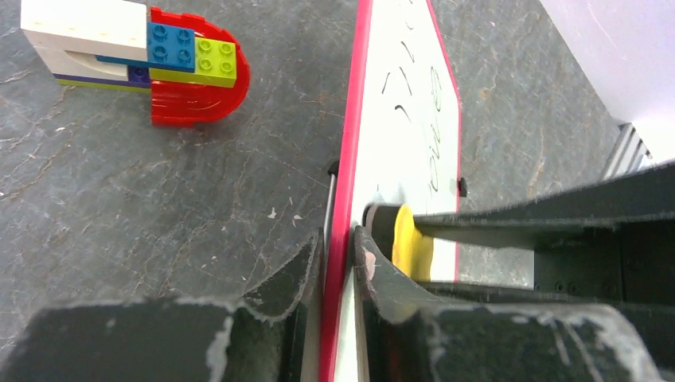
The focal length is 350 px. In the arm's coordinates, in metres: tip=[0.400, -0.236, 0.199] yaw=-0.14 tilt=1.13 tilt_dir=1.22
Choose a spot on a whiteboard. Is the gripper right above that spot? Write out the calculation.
Whiteboard: pixel (399, 159)
Where the gripper would land: (257, 250)
Gap right in the picture: about 0.051 m
Gap up in the picture: about 0.048 m
Picture right, in the arm's axes = (cos(yaw), sin(yaw)) = (cos(-0.14), sin(-0.14)) = (0.990, -0.140)
Picture up, in the arm's axes = (-sin(yaw), cos(yaw)) = (0.140, 0.990)
Move = gap right * picture right + gap up * picture up = 0.051 * (0.990, -0.140) + 0.048 * (0.140, 0.990) = (0.057, 0.040) m
Target = tip + move = (0.400, -0.236) + (0.057, 0.040) = (0.457, -0.196) m
Length of the move = sqrt(0.057^2 + 0.040^2) = 0.070 m
Lined up (within 0.02 m)? 0.070 >= 0.02, so no
